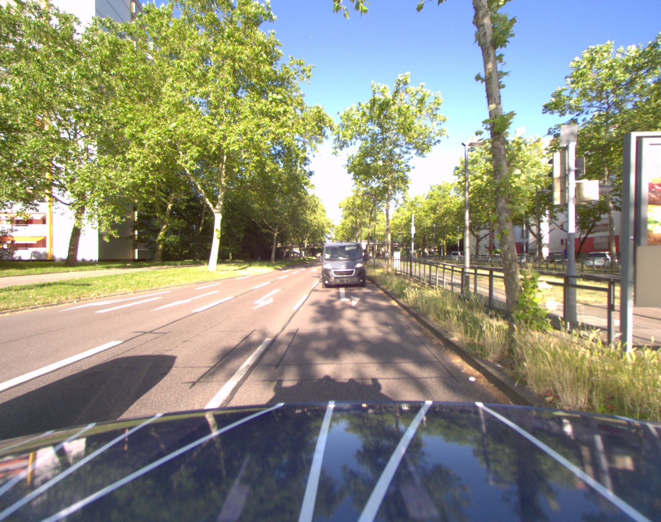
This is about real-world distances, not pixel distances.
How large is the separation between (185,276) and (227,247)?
2717cm

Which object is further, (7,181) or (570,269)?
(7,181)

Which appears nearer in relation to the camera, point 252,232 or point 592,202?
point 592,202

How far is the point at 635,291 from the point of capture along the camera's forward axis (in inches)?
126

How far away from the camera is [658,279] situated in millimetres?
3155

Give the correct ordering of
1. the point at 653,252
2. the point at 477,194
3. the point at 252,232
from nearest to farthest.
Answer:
the point at 653,252, the point at 477,194, the point at 252,232

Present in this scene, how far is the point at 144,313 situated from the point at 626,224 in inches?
442

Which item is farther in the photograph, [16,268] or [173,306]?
[16,268]

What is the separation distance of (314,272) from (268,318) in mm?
18566

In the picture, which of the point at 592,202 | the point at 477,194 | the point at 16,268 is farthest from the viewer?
the point at 477,194

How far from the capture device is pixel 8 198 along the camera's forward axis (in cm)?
1396

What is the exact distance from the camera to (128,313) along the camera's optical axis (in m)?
9.17

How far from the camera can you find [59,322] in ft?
26.1

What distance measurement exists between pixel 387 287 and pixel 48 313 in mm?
11634

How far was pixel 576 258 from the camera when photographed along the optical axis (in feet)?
17.9

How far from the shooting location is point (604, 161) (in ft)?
62.9

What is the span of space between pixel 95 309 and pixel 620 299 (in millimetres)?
13444

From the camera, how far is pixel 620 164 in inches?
682

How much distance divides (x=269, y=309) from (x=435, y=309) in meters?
5.16

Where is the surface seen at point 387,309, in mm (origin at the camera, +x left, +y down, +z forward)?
(-1644, 1434, 8440)

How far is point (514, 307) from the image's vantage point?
162 inches

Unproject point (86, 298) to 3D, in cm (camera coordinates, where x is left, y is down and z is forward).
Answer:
(951, 147, 1117)

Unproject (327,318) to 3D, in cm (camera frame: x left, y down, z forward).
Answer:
(12, 153, 768)
